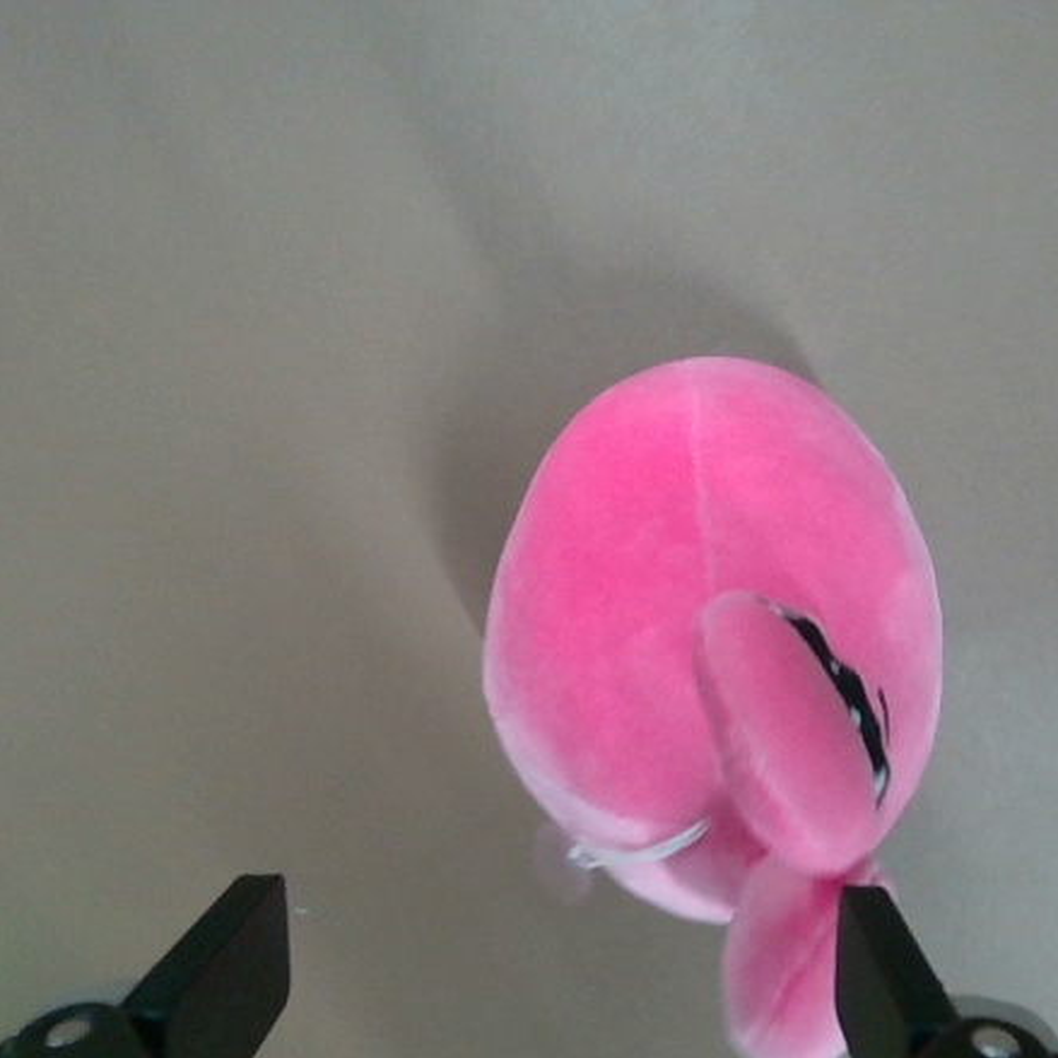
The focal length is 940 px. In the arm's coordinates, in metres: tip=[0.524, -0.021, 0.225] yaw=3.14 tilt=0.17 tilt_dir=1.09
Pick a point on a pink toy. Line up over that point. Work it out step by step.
Pink toy: at (712, 642)
Going straight down, the gripper lands at: (607, 750)
Offset right in the picture ≈ 0.027 m
Offset up in the picture ≈ 0.041 m
Picture right, in the arm's axes = (cos(yaw), sin(yaw)) = (cos(3.14), sin(3.14)) = (-1.000, 0.002)
Picture up, in the arm's axes = (-sin(yaw), cos(yaw)) = (-0.002, -1.000)
Move = offset right * picture right + offset up * picture up = 0.027 * (-1.000, 0.002) + 0.041 * (-0.002, -1.000) = (-0.027, -0.041) m
Target = tip + move = (0.524, -0.021) + (-0.027, -0.041) = (0.497, -0.062) m
Length of the move = sqrt((-0.027)^2 + (-0.041)^2) = 0.049 m
Lined up before moving (within 0.02 m)? 0.049 >= 0.02, so no
